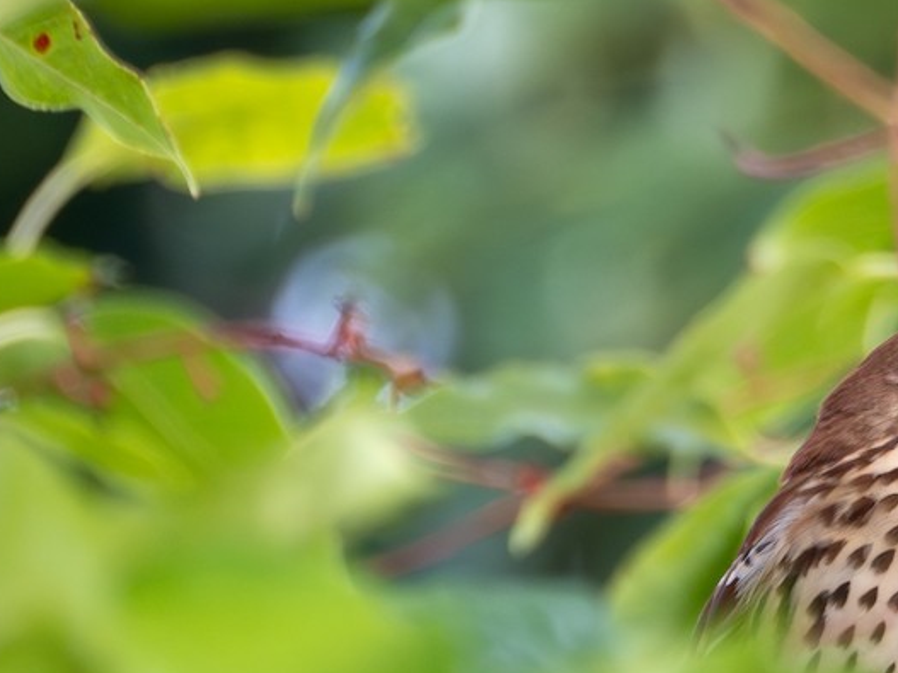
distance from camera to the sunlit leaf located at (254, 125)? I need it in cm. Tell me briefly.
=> I'd estimate 51.1 cm.
